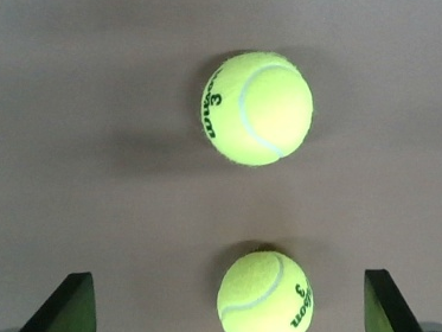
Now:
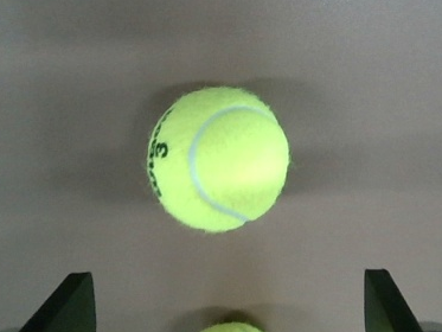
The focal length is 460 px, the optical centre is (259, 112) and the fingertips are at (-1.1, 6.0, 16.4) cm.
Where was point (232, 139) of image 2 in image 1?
[271, 89]
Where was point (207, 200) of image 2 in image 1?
[253, 137]
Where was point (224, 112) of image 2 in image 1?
[264, 68]
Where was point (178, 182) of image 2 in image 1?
[230, 123]
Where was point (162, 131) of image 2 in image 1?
[215, 85]
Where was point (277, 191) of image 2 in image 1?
[305, 133]
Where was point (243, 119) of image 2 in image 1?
[278, 74]
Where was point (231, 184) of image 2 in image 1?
[271, 125]
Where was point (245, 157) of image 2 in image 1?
[281, 103]
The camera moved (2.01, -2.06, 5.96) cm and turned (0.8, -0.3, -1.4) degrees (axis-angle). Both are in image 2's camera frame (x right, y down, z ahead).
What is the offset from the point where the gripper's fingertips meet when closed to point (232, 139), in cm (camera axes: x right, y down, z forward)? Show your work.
Match in image 1: (271, 89)
Lens distortion: small
Corrected for the turn = (271, 89) rotated by (-0.8, 0.3, 1.4) degrees = (274, 96)
Parallax in y = 96 - 139 = -43 px
Pixels from centre = 96 - 112 = -16 px
Depth = (focal length · move down - pixels from centre · move ahead) / parallax = (460 · (-2.06) - (-16) · 5.96) / (-43) = (-947.6 - (-95.36)) / (-43) = -852.24 / (-43) = 19.8 cm
Right of the camera = (x - centre x) · depth / focal length = (232 - 259) · 19.8 / 460 = -1.2 cm
Down from the camera = (y - centre y) · depth / focal length = (139 - 112) · 19.8 / 460 = 1.2 cm
From the fingertips = (right, down, depth) - fingertips = (-1.2, 1.2, 19.8) - (-1.1, 6.0, 16.4) = (-0.1, -4.8, 3.4) cm
Would closing now pinch that exact spot? no
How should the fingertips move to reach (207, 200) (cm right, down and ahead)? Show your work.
Match in image 1: (253, 137)
Lens distortion: small
Corrected for the turn = (253, 137) rotated by (-0.8, 0.3, 1.4) degrees = (255, 143)
Parallax in y = 143 - 200 = -57 px
Pixels from centre = 143 - 112 = 31 px
Depth = (focal length · move down - pixels from centre · move ahead) / parallax = (460 · (-2.06) - 31 · 5.96) / (-57) = (-947.6 - 184.76) / (-57) = -1132.36 / (-57) = 19.9 cm
Right of the camera = (x - centre x) · depth / focal length = (207 - 259) · 19.9 / 460 = -2.2 cm
Down from the camera = (y - centre y) · depth / focal length = (200 - 112) · 19.9 / 460 = 3.8 cm
From the fingertips = (right, down, depth) - fingertips = (-2.2, 3.8, 19.9) - (-1.1, 6.0, 16.4) = (-1.1, -2.2, 3.5) cm
Would closing now pinch that exact spot? no
